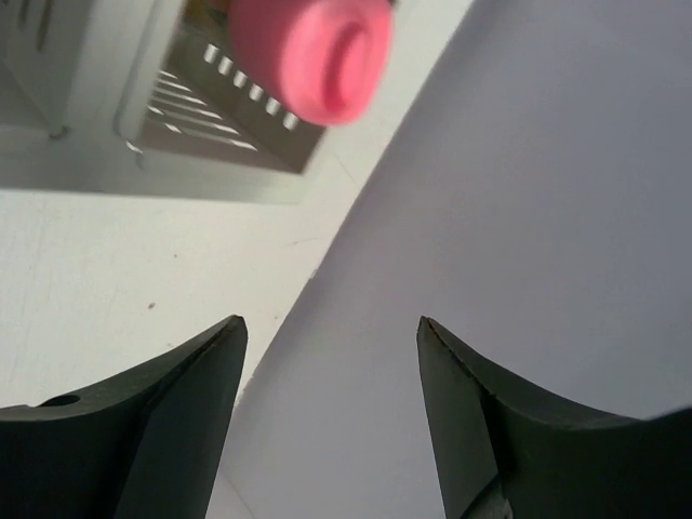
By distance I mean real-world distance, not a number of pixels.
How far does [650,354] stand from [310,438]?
0.450 metres

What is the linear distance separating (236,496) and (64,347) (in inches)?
19.70

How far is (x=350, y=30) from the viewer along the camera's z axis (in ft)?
0.368

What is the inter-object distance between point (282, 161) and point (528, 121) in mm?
324

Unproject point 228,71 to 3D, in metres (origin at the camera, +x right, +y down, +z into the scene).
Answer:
(-0.052, -0.086, 0.187)

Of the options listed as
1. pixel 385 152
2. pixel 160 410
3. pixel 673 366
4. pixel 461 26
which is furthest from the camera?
pixel 385 152

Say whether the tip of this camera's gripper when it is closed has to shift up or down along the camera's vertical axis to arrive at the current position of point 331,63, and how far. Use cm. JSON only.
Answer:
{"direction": "up", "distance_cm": 7.3}

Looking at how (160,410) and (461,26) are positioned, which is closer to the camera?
(160,410)

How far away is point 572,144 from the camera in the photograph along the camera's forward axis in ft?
1.281

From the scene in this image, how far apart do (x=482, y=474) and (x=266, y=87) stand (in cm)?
11.5

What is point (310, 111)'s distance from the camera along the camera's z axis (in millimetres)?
127

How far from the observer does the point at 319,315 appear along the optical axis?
1.934ft

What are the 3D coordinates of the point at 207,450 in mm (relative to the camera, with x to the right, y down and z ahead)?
(-38, 50, 115)

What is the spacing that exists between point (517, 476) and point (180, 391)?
0.236 feet

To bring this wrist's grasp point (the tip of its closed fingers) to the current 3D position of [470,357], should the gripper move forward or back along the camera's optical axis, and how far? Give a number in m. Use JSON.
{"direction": "back", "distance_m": 0.051}

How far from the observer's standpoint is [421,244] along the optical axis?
0.489m

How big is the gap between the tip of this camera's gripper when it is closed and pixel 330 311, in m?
0.431

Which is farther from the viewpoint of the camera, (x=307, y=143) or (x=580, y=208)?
(x=580, y=208)

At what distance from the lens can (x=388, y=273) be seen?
0.518 metres

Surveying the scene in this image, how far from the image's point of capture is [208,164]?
0.461ft

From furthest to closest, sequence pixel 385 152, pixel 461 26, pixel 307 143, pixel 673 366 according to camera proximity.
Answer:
pixel 385 152
pixel 461 26
pixel 673 366
pixel 307 143

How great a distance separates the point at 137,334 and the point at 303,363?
27.3 cm

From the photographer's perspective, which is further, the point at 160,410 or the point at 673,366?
the point at 673,366

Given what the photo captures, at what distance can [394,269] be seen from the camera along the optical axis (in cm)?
51.3

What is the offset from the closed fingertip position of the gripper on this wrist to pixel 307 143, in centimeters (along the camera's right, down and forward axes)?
(-1.0, -6.7, 2.4)

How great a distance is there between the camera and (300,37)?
10.9 centimetres

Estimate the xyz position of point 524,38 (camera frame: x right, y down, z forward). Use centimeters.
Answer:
(17.1, -21.8, 40.1)
